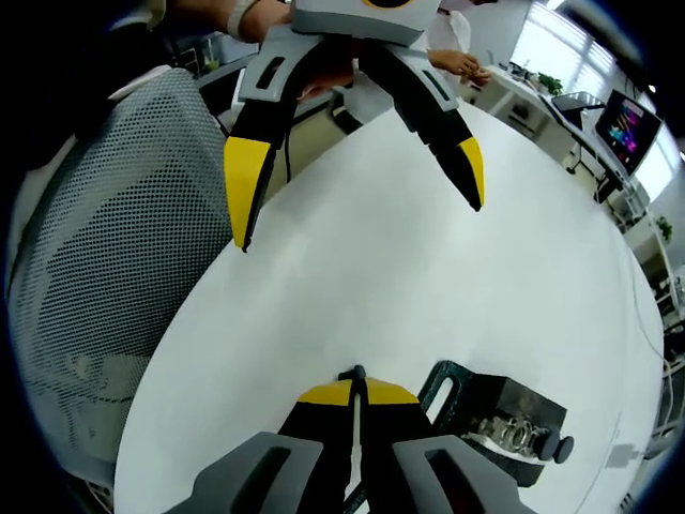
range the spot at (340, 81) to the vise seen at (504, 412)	227 millimetres
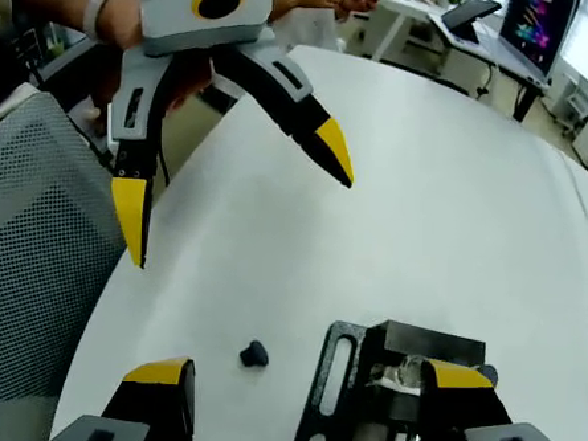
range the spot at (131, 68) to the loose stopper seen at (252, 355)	191 millimetres
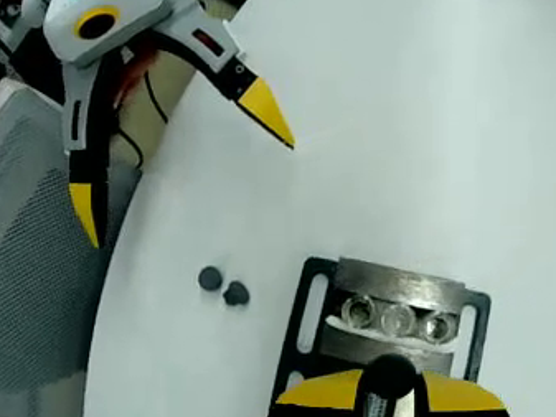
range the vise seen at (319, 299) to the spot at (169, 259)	128 millimetres
